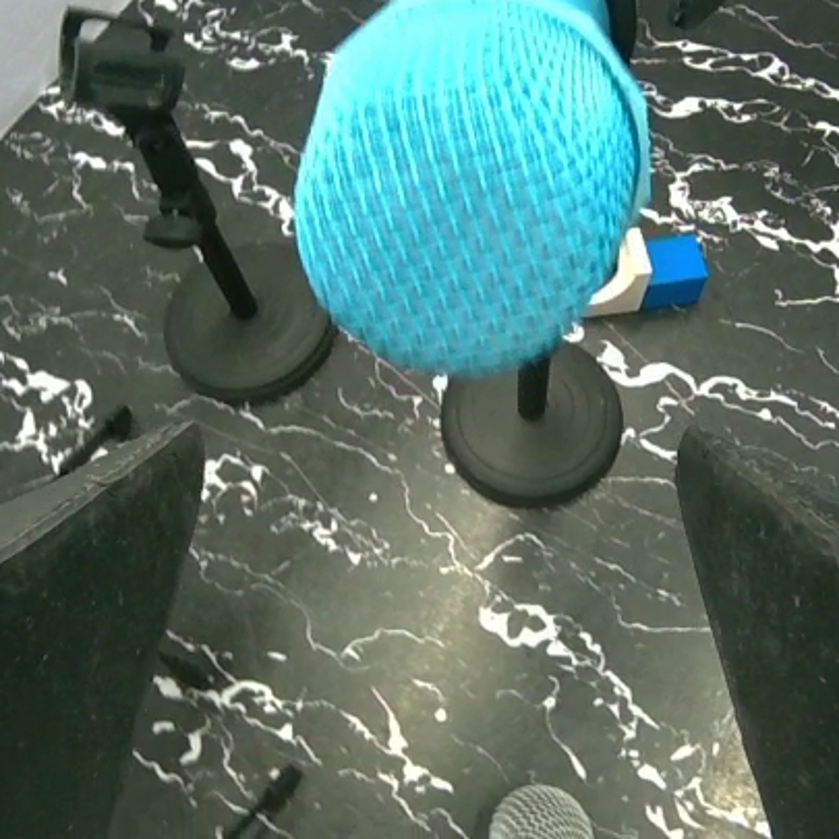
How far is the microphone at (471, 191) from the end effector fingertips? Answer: 67 millimetres.
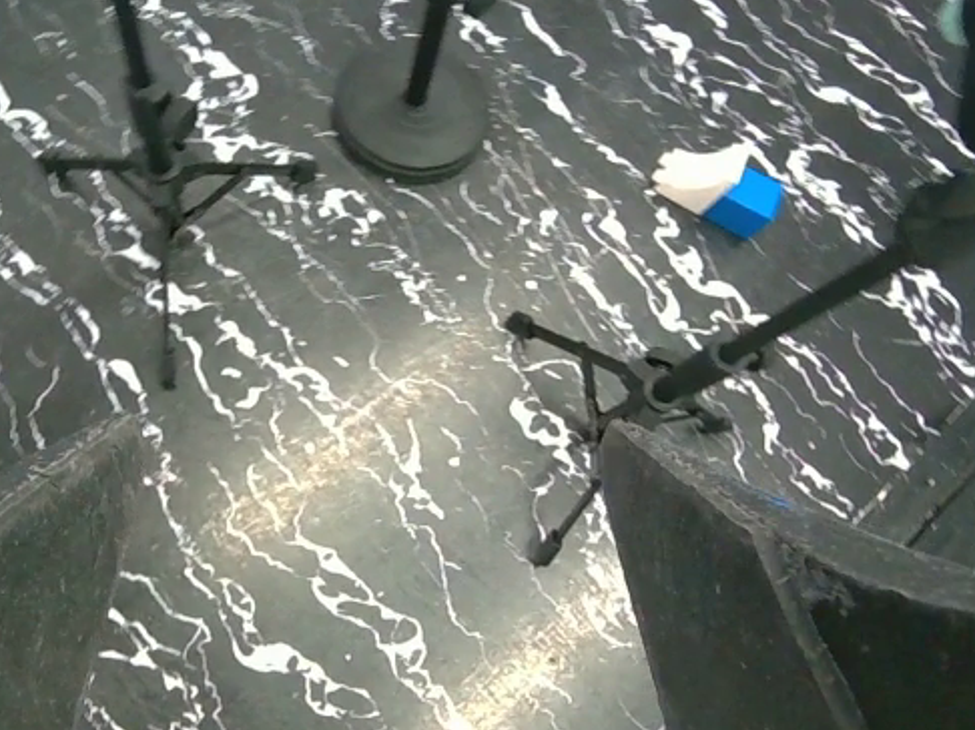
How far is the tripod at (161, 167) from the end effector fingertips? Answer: 325 millimetres.
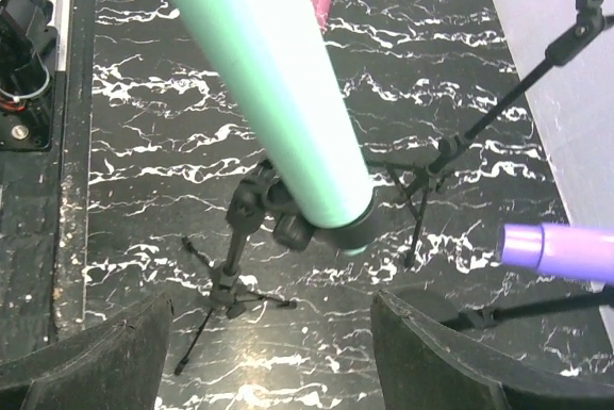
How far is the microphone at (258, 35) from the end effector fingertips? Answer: 85 millimetres.
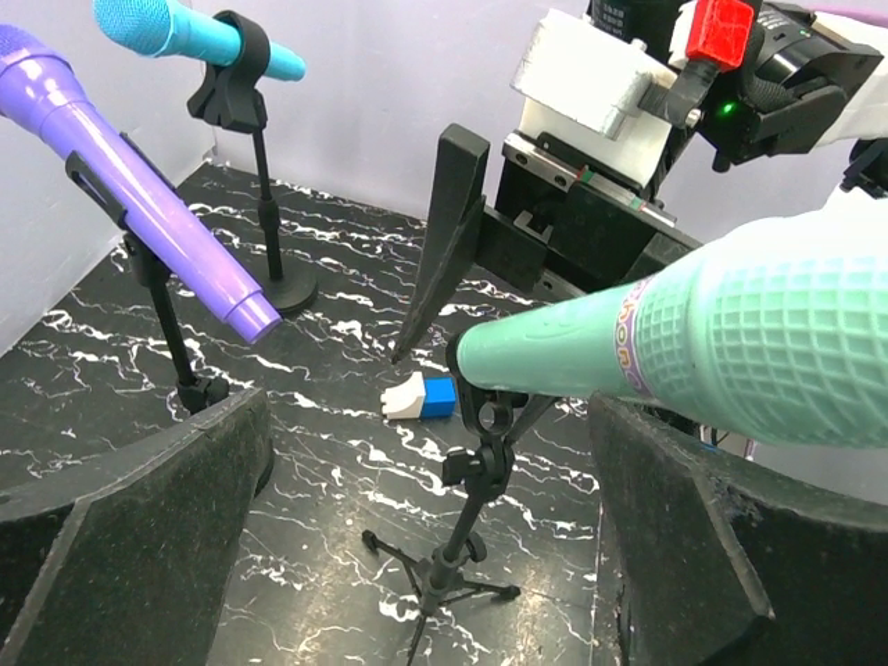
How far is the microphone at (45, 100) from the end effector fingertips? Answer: 312 millimetres.
